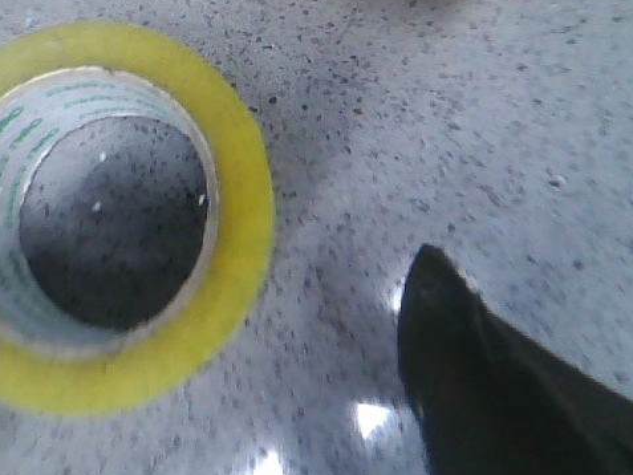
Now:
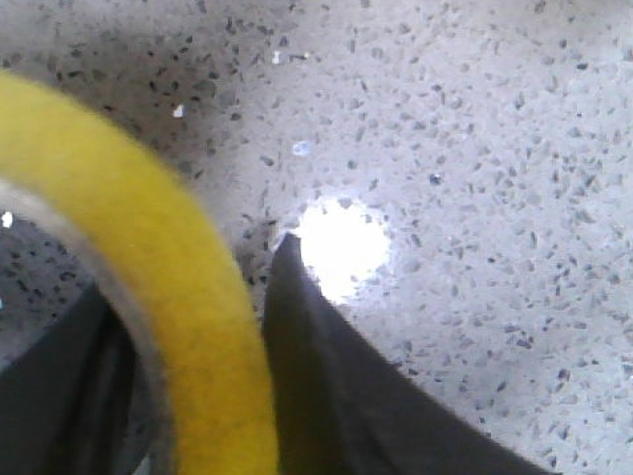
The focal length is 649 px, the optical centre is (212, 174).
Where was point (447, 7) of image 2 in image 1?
[355, 9]
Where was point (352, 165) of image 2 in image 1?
[304, 107]
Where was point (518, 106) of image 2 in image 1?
[404, 63]
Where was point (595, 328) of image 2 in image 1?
[467, 195]
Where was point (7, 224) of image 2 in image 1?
[101, 159]
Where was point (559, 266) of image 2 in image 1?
[440, 157]
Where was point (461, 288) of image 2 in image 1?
[377, 176]
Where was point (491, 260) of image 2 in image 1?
[396, 157]
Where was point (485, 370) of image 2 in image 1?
[397, 226]
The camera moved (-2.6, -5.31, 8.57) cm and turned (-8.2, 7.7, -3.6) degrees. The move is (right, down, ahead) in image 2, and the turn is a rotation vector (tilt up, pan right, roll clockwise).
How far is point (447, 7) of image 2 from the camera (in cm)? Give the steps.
In image 1: (355, 9)
Lens distortion: small
With the camera's turn undone = (355, 9) rotated by (8.2, -7.7, 3.6) degrees = (283, -83)
Parallax in x = 283 - 447 = -164 px
Pixels from centre = 283 - 212 = 71 px
Depth = (focal length · move right - pixels from centre · move ahead) / parallax = (649 · (-2.6) - 71 · 8.57) / (-164) = (-1687.4 - 608.47) / (-164) = -2295.87 / (-164) = 14.0 cm
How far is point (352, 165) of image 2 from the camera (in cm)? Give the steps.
In image 1: (304, 107)
Lens distortion: small
With the camera's turn undone = (304, 107) rotated by (8.2, -7.7, 3.6) degrees = (224, 16)
Parallax in y = 16 - 165 = -149 px
Pixels from centre = 16 - 174 = -158 px
Depth = (focal length · move down - pixels from centre · move ahead) / parallax = (649 · (-5.31) - (-158) · 8.57) / (-149) = (-3446.19 - (-1354.06)) / (-149) = -2092.13 / (-149) = 14.0 cm
